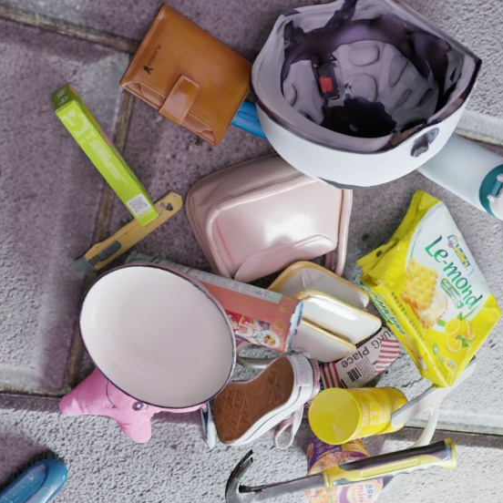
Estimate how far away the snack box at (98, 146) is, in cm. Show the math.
Edges: (57, 89), (150, 222)
True span parallel to the image plane: about 18.0 cm
Span in pixels = sqrt((150 - 57)^2 + (222 - 89)^2) = 162 px
Focal length: about 840 px
Depth = focal length * true span / span in pixels = 840 * 18.0 / 162 = 93.3 cm
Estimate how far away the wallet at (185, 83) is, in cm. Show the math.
Edges: (139, 44), (241, 104)
True span parallel to the image plane: about 13.3 cm
Span in pixels = sqrt((241 - 139)^2 + (104 - 44)^2) = 118 px
Depth = focal length * true span / span in pixels = 840 * 13.3 / 118 = 94.7 cm
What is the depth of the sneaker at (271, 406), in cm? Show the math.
Edges: (213, 400), (311, 400)
True span parallel to the image plane: about 12.9 cm
Span in pixels = 311 - 213 = 98 px
Depth = focal length * true span / span in pixels = 840 * 12.9 / 98 = 110.6 cm
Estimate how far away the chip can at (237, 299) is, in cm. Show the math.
Edges: (125, 262), (300, 314)
True span parallel to the image plane: about 21.9 cm
Span in pixels = sqrt((300 - 125)^2 + (314 - 262)^2) = 183 px
Depth = focal length * true span / span in pixels = 840 * 21.9 / 183 = 100.5 cm
